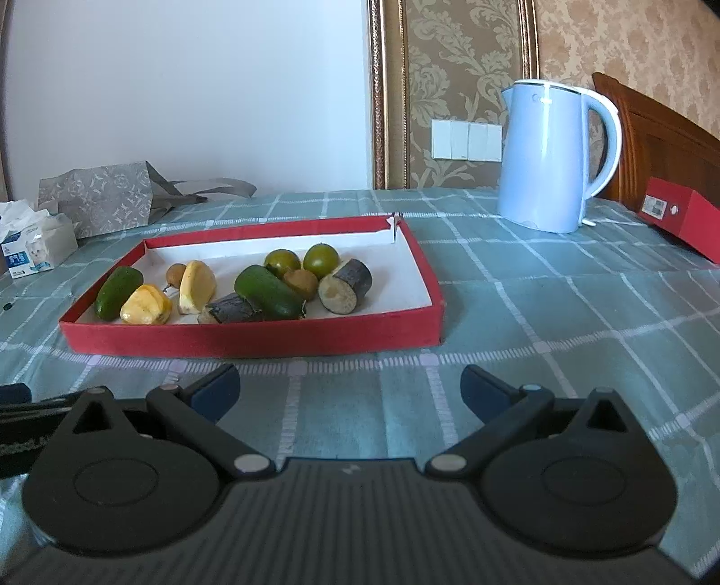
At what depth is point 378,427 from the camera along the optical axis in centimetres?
17.5

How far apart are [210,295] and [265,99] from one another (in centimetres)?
61.8

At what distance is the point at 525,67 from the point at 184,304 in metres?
0.83

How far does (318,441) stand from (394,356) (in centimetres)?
8.4

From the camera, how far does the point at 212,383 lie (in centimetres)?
10.5

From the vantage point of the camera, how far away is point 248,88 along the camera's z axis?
684 millimetres

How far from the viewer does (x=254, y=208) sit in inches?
22.35

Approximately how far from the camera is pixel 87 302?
0.823 feet

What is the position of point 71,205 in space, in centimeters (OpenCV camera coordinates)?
(-52.7, -15.1, 46.0)

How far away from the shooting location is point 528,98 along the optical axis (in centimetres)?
39.7

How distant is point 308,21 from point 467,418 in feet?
2.78

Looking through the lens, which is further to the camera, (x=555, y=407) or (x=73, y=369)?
(x=73, y=369)

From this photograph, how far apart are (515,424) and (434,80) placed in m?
0.74

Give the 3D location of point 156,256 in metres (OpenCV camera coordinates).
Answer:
(-0.242, -0.037, 0.372)

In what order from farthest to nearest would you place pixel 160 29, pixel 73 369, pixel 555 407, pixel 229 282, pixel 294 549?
1. pixel 160 29
2. pixel 229 282
3. pixel 73 369
4. pixel 555 407
5. pixel 294 549

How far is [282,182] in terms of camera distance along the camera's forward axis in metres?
0.80

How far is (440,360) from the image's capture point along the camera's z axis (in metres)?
0.22

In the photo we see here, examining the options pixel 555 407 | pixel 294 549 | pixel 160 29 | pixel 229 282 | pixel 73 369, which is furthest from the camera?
pixel 160 29

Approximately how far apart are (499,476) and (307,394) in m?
0.16

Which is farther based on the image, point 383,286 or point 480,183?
point 480,183

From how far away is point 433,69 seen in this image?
0.60m

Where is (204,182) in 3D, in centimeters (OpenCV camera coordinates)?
(-29.3, -20.8, 61.2)

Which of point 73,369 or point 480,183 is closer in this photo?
point 73,369
